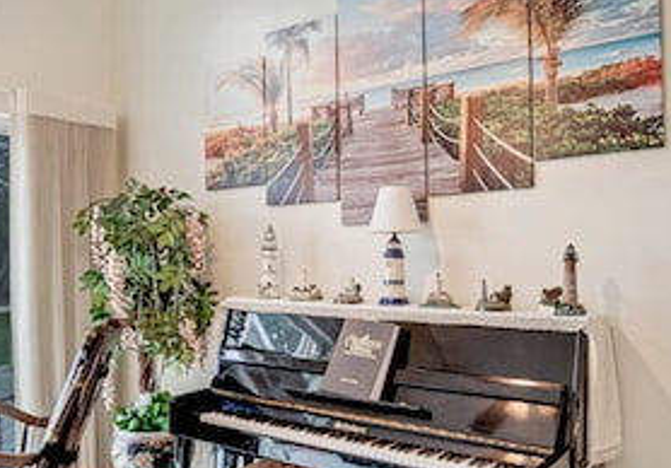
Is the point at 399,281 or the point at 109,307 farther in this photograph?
the point at 109,307

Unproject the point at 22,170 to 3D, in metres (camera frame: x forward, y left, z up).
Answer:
(3.41, 1.68, 0.34)

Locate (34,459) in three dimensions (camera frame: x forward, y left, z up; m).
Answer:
(2.29, 1.10, -0.83)

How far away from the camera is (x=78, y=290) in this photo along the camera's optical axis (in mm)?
3620

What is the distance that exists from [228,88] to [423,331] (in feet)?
5.71

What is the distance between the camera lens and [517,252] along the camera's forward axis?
257cm

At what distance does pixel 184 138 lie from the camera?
3.66m

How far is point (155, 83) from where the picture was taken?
3.79 metres

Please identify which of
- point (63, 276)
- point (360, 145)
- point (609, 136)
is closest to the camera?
point (609, 136)

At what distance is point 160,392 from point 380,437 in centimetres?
161

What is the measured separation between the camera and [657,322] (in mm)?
2318

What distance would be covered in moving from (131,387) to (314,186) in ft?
5.98

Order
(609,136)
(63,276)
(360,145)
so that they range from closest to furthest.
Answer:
(609,136), (360,145), (63,276)

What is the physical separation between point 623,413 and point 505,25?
1505 mm

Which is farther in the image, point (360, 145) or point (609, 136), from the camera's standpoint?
point (360, 145)

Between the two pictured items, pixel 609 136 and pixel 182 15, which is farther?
pixel 182 15

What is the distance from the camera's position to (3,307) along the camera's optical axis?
3.52 meters

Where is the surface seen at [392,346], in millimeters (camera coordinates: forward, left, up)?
(2445, -203, -424)

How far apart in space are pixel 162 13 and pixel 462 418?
9.26 feet

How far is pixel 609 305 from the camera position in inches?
94.3

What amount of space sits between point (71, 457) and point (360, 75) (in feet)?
6.49

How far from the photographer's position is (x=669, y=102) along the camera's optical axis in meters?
2.31

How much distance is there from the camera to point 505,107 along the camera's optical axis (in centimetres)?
260
